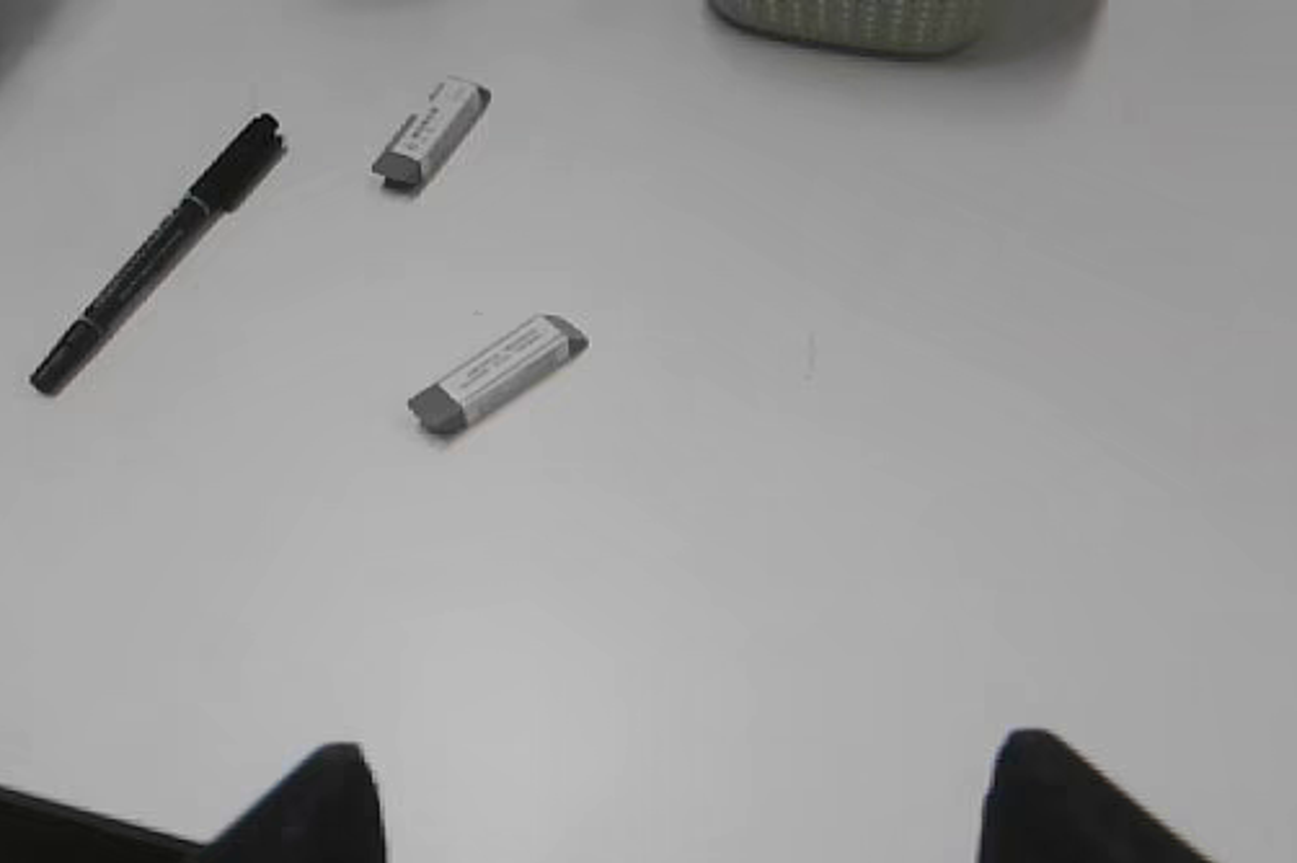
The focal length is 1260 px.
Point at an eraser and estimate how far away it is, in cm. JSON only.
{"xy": [520, 360], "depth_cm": 41.7}
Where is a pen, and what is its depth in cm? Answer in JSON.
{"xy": [257, 148], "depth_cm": 47.2}
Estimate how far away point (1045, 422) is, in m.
0.413
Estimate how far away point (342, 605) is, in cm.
38.1
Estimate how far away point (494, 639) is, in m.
0.374
